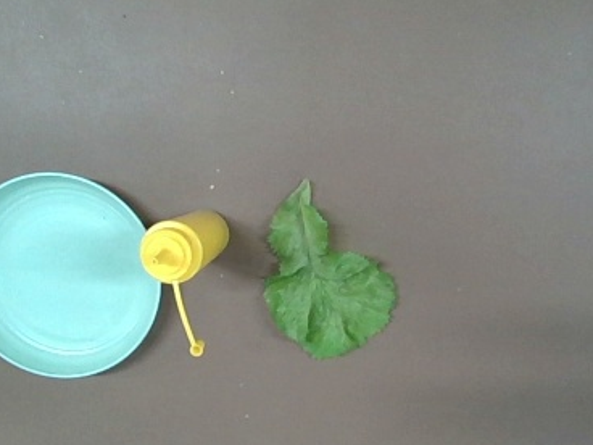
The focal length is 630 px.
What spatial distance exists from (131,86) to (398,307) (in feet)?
1.080

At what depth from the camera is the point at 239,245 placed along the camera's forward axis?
609 mm

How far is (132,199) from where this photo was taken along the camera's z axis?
0.609 m

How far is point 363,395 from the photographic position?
61.8cm

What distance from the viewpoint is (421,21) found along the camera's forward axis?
57.9 centimetres

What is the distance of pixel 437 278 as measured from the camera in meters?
0.602

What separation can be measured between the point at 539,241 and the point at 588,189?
6.7 cm

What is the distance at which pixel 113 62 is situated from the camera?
597 millimetres

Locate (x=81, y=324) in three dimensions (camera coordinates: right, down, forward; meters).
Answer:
(-0.213, 0.102, 0.618)

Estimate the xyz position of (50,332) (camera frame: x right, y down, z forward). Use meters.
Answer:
(-0.244, 0.110, 0.620)

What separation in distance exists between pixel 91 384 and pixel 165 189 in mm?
215

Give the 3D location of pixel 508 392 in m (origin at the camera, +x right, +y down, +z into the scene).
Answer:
(0.214, 0.171, 0.609)

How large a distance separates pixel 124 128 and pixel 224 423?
308 millimetres

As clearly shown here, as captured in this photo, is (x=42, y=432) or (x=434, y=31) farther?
(x=42, y=432)

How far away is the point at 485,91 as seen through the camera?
58.2cm

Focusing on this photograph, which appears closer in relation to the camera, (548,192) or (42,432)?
(548,192)

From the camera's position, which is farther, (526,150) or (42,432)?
(42,432)

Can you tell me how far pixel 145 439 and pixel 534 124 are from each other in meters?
0.496

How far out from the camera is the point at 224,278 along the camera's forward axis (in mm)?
613

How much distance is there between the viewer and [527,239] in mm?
593

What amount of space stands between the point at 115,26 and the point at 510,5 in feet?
1.182
